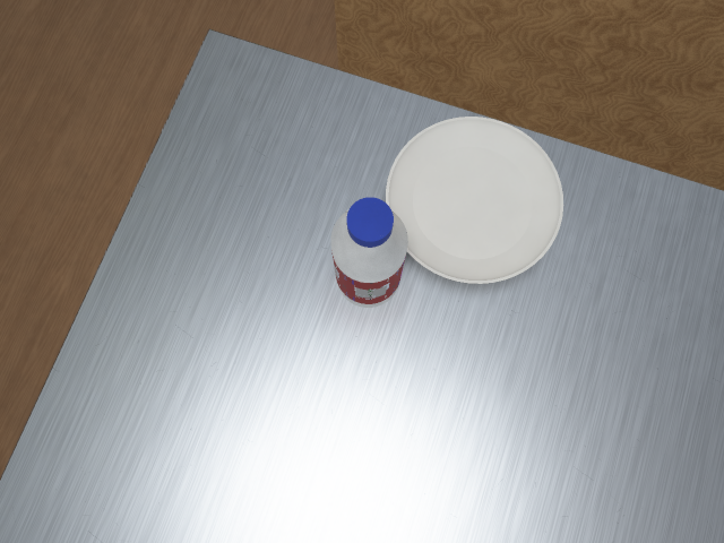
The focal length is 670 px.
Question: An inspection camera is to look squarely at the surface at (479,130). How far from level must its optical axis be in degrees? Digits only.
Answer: 64

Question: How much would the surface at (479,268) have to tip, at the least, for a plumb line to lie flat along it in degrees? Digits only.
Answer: 68

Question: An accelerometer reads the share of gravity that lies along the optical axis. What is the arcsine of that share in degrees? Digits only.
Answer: 76

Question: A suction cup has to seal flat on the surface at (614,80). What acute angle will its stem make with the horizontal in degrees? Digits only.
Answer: 0

